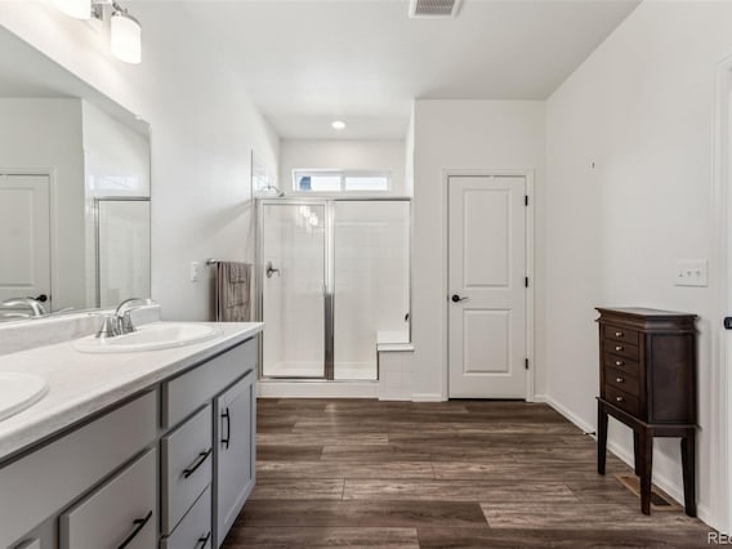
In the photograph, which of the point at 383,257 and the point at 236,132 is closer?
the point at 236,132

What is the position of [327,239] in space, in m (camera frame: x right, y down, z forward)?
(-0.37, -0.35, 3.86)

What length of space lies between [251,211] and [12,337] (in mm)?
2515

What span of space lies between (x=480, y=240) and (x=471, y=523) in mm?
2312

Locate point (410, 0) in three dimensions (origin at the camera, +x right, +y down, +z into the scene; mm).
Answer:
(256, -1554, 2169)

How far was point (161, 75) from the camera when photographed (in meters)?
2.05

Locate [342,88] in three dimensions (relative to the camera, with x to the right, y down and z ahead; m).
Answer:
(-0.20, -1.60, 3.31)

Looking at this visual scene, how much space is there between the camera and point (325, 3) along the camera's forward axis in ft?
7.36

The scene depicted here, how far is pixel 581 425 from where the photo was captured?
2.76m

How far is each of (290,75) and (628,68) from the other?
2.37 meters

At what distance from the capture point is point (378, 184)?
16.1 feet

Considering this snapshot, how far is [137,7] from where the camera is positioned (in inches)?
72.0

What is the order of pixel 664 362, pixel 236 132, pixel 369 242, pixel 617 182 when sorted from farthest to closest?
pixel 369 242 > pixel 236 132 > pixel 617 182 > pixel 664 362

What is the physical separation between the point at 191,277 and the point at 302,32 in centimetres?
173

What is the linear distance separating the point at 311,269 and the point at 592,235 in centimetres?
249

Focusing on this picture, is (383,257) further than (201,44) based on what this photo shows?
Yes

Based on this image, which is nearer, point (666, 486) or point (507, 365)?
point (666, 486)

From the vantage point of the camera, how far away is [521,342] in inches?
135

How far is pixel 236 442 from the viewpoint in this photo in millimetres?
1634

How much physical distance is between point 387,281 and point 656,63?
2.65 meters

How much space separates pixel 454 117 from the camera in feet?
11.3

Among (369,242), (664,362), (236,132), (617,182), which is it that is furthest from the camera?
(369,242)

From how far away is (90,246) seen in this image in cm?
151
